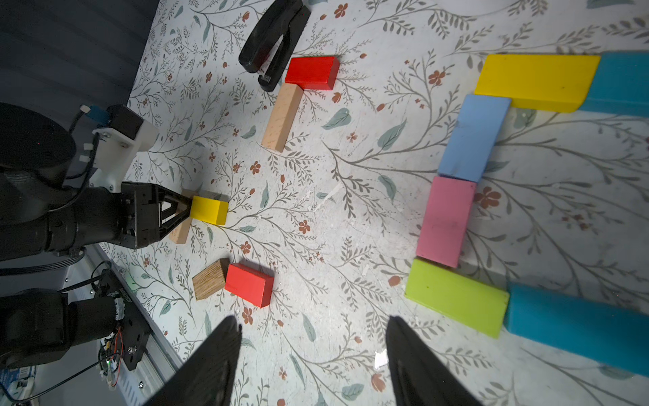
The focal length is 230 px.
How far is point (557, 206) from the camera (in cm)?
15.4
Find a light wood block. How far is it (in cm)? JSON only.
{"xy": [283, 117], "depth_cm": 26.6}
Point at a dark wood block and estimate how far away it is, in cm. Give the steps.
Pixel: (211, 279)
Opposite edges: (205, 267), (219, 290)
Span in the image = √((219 - 205)² + (290 - 267)²) = 27 px
Physical span ≈ 3.4 cm
Depth = focal length · physical span / span in the image = 230 · 3.4 / 27 = 29.0 cm
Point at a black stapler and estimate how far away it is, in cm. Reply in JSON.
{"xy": [271, 38], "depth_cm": 26.5}
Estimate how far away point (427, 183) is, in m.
0.20
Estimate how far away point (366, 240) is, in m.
0.21
